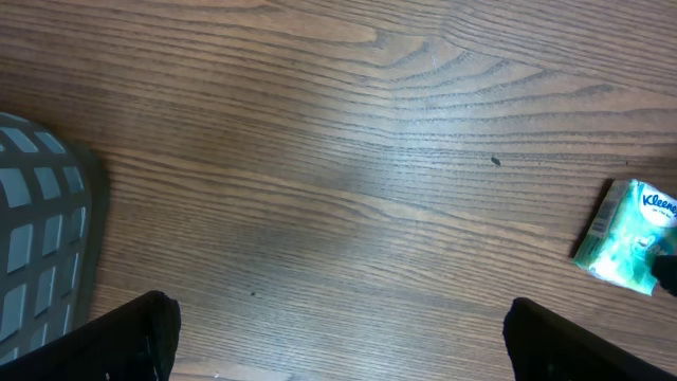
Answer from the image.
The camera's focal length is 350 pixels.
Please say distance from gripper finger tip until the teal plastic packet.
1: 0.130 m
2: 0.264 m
2
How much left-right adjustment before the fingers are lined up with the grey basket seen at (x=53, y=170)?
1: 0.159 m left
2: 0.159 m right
1
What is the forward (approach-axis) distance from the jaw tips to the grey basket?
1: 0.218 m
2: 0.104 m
2
